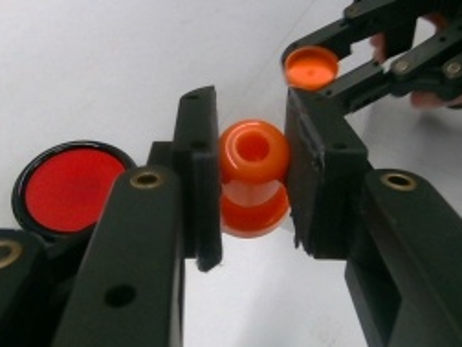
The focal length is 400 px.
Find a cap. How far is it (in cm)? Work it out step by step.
Pixel: (310, 67)
Opposite edges: (285, 68), (338, 68)
Apparent size = 338 − 285 = 53 px
Physical size ≈ 2.7 cm
Depth = focal length × physical size / apparent size = 400 × 2.7 / 53 = 20.4 cm
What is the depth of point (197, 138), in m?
0.085
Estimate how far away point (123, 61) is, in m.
0.310
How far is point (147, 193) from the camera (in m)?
0.072
